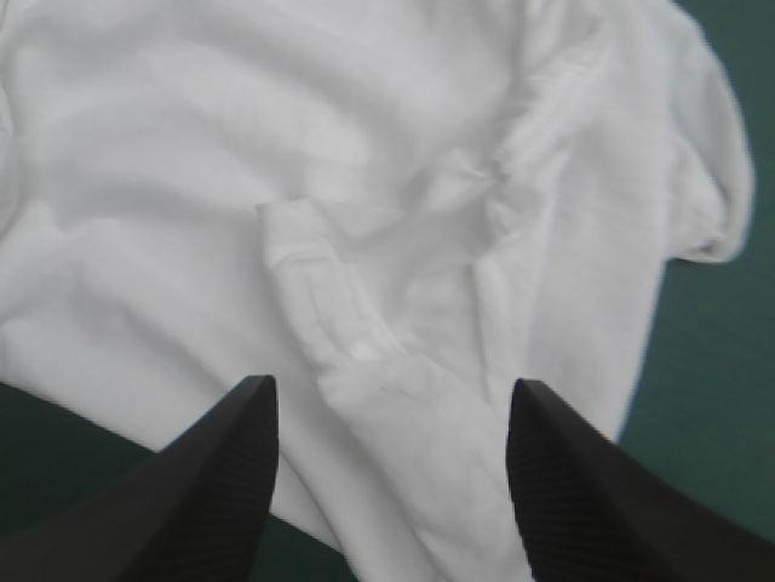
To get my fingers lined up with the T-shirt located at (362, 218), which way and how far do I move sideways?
Something like 1.2 centimeters to the left.

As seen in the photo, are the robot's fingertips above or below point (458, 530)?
The robot's fingertips appear above point (458, 530) in the photo.

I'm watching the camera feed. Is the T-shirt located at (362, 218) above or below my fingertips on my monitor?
In the picture, the T-shirt located at (362, 218) is above the fingertips.

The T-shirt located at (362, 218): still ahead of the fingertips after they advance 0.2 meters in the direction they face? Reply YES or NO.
NO.

